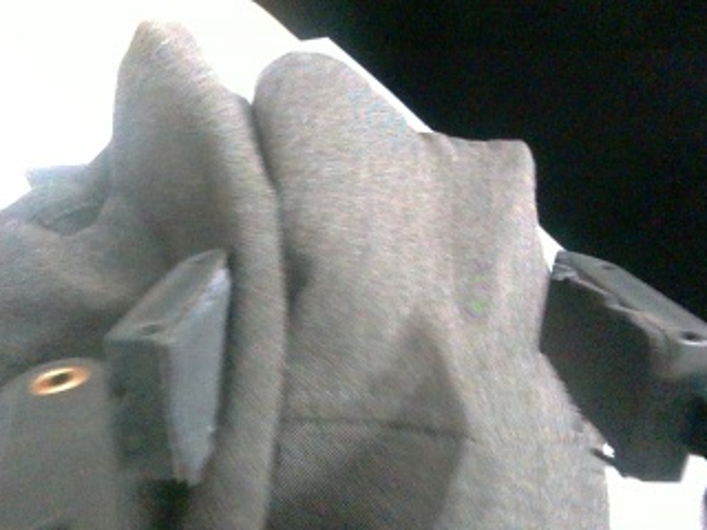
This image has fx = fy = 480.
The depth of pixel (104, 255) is 14.4 centimetres.
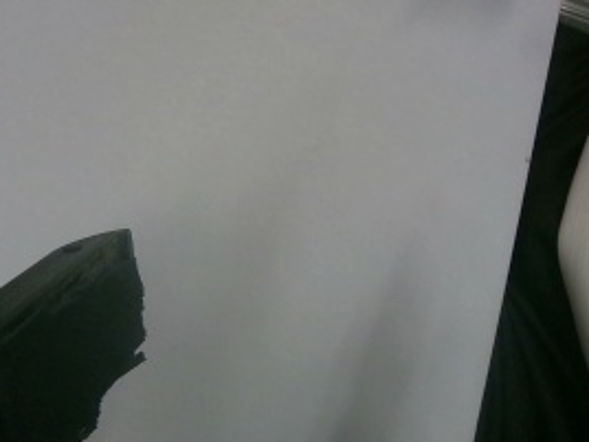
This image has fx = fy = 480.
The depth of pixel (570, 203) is 22.9 centimetres.
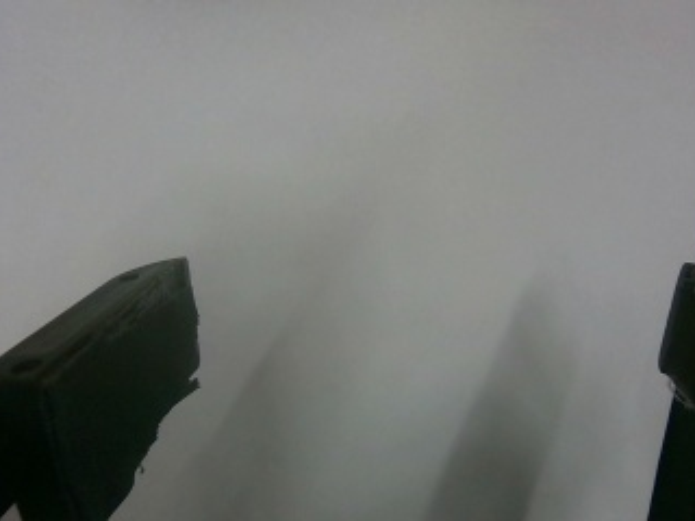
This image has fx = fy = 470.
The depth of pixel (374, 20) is 18.2 centimetres.
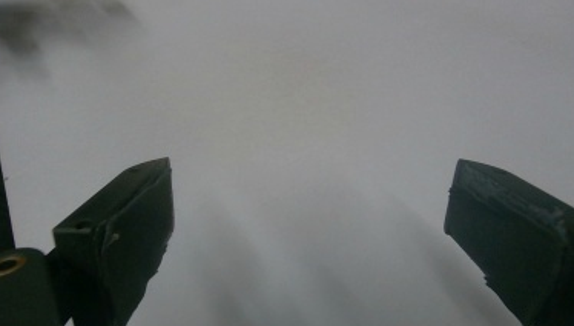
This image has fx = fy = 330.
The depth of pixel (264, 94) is 22.6 centimetres.
